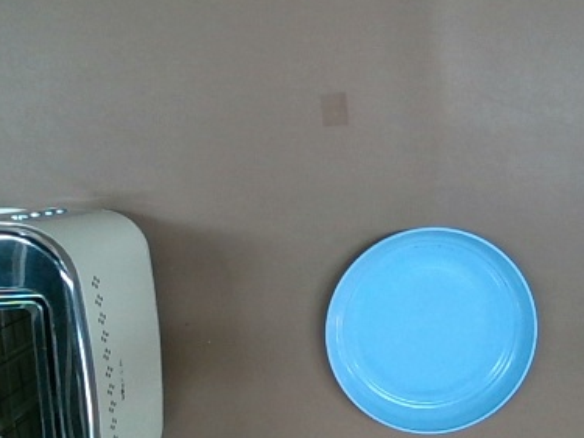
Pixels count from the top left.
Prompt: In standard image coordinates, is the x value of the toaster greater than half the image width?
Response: no

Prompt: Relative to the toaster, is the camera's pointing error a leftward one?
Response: no

